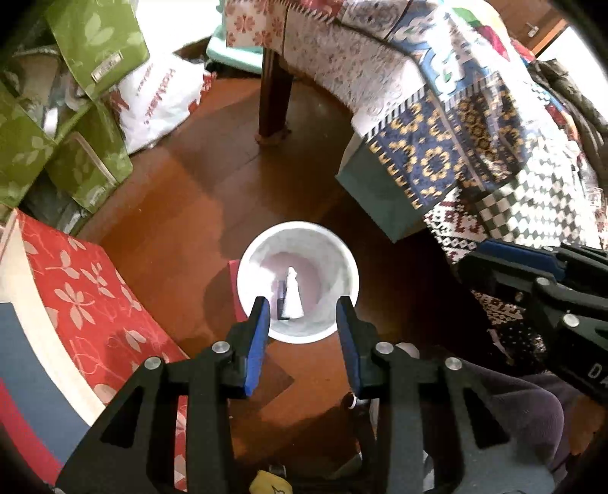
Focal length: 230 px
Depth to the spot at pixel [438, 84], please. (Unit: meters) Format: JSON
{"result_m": 0.175}

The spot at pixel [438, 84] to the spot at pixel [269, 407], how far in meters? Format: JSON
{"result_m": 0.667}

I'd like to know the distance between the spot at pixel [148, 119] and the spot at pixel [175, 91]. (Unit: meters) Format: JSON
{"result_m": 0.107}

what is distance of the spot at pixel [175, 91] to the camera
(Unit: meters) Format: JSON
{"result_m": 0.459}

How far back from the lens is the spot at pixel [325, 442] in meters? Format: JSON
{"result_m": 0.455}

